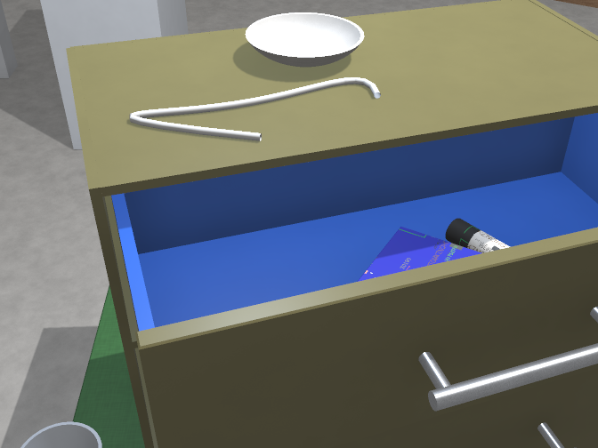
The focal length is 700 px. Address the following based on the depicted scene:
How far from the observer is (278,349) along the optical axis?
35.7 centimetres

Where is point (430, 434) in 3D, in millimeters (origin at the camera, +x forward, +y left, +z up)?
(472, -89, -142)

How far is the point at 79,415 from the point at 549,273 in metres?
0.564

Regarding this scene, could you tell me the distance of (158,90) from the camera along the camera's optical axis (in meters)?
0.522

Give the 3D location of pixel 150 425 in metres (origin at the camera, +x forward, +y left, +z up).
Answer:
(0.595, 0.124, -0.168)

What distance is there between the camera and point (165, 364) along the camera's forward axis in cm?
33.8

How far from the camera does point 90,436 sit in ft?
2.137

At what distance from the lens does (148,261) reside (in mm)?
561

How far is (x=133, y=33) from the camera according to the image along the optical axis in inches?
91.65

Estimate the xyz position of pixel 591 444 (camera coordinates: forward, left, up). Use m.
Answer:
(0.558, -0.236, -0.179)

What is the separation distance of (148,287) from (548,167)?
0.384 meters

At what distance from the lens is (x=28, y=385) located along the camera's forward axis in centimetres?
170.4

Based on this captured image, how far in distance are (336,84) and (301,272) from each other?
146 mm

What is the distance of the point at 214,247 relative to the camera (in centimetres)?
57.5

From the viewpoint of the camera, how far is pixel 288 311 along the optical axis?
1.133 feet

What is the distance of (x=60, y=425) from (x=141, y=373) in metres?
0.091
